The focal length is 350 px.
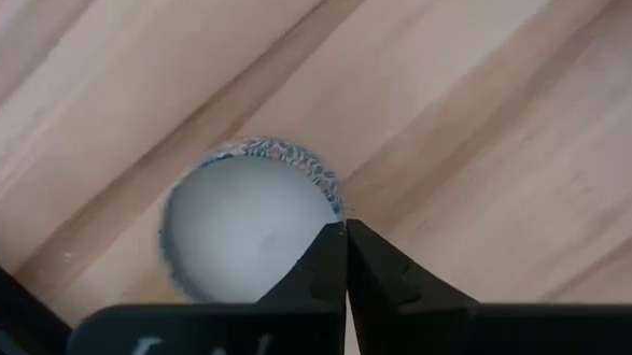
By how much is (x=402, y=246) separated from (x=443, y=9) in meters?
0.09

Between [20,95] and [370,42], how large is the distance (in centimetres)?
14.1

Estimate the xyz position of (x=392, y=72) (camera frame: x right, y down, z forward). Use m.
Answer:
(0.028, -0.039, 0.129)

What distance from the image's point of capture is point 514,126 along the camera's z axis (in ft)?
0.43

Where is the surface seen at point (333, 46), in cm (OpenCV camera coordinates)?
(0.6, -4.8, 12.9)

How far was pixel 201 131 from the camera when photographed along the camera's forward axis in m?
0.14

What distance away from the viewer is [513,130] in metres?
0.13

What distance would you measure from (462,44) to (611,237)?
98mm

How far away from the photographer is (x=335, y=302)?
5.8cm

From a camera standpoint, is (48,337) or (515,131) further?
(48,337)

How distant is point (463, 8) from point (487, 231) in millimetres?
86

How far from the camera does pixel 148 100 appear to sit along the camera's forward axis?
13.7 cm

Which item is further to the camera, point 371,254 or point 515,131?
point 515,131

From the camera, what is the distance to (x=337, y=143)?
0.14m

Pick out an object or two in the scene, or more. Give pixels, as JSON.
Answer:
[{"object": "tealight", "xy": [241, 229]}]

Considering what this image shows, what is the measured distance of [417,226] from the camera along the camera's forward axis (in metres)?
0.14

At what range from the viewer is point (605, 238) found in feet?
0.45

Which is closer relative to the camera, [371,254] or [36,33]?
[371,254]
